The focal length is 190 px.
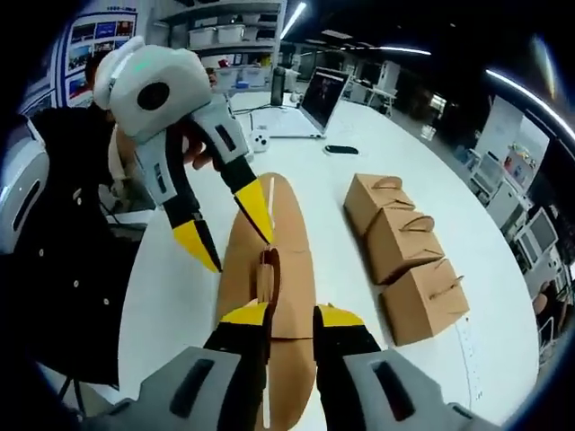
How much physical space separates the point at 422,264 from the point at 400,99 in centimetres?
607.4

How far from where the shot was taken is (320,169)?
0.486 m

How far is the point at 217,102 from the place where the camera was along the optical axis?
0.410 feet

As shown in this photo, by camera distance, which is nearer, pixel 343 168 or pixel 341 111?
pixel 343 168

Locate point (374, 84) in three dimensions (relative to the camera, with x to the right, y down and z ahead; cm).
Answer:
(256.3, -412.9, 446.9)

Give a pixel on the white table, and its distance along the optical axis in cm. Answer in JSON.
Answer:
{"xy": [329, 202], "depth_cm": 39.6}

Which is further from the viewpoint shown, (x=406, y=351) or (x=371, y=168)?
(x=371, y=168)

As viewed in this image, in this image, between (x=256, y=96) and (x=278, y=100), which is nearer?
(x=278, y=100)

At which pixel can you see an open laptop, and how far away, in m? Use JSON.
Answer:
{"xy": [316, 101], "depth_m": 0.670}

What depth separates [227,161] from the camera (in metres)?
0.132

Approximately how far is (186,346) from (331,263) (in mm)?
252

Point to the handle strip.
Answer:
[268,274]

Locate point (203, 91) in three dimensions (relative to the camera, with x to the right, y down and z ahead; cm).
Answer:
(-6.4, -9.0, 10.3)

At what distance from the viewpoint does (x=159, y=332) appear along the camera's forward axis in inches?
6.95

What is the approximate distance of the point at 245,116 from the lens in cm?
74.9

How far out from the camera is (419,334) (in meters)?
0.159

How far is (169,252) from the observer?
0.267m

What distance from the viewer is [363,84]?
4.716 meters

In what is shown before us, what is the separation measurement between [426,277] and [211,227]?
13.61 inches

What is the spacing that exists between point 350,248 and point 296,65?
642.8cm
